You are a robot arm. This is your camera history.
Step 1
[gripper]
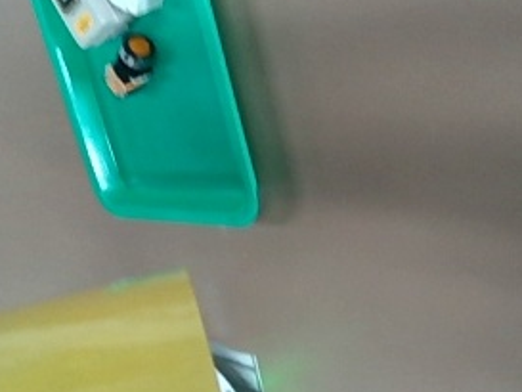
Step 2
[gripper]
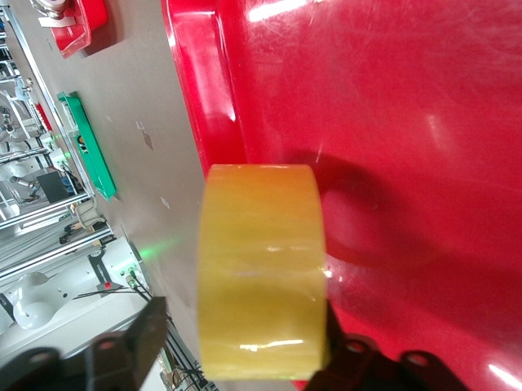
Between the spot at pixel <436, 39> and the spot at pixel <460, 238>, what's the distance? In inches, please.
~3.1 inches
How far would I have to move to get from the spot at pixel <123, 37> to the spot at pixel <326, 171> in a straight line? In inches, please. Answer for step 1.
~10.4 inches
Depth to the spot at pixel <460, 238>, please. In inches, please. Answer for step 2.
~5.2 inches
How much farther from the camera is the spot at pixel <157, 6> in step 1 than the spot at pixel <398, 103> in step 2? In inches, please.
23.5 inches
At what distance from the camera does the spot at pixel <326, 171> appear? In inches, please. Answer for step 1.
~27.2 inches
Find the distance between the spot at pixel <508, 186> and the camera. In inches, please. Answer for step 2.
~4.3 inches
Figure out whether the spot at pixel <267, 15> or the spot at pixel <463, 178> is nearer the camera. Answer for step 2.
the spot at pixel <463, 178>
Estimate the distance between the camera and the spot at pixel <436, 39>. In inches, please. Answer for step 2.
~4.3 inches
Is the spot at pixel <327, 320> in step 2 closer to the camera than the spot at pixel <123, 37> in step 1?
yes
